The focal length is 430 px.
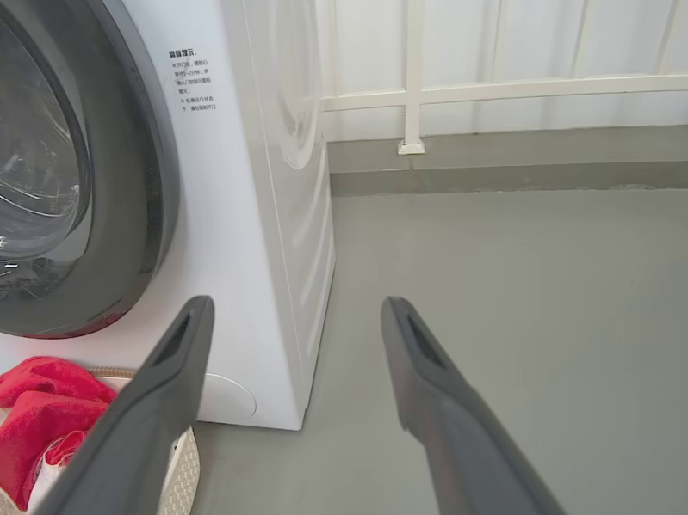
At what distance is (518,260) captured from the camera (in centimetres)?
97.1

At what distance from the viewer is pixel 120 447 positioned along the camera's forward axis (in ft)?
0.192

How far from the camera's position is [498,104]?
53.51 inches

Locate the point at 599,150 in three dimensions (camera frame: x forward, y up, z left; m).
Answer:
(1.255, 0.293, -0.692)

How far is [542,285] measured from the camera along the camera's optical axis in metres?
0.891

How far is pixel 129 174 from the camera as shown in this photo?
356 millimetres

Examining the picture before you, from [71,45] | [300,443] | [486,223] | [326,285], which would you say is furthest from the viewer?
[486,223]

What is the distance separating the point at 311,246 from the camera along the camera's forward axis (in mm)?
680

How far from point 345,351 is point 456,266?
1.162 feet

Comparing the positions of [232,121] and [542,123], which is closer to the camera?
[232,121]

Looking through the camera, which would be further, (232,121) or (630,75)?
(630,75)

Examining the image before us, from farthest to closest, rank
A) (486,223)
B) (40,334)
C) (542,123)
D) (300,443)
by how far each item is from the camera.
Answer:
(542,123), (486,223), (300,443), (40,334)

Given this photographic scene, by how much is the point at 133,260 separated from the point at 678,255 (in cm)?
105.0

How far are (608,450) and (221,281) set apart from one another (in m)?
0.547

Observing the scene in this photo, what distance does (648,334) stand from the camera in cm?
76.2

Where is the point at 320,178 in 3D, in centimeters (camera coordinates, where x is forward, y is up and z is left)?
(77.1, 14.3, 4.4)

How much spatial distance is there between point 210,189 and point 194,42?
124 millimetres

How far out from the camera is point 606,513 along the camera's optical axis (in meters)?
0.513

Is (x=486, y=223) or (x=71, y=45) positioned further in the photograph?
(x=486, y=223)

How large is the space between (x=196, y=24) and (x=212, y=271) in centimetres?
23.4

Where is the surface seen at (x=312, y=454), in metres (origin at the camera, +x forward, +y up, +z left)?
(0.587, -0.281, 0.045)

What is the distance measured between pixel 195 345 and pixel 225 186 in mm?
324

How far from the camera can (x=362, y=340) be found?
78.0 centimetres
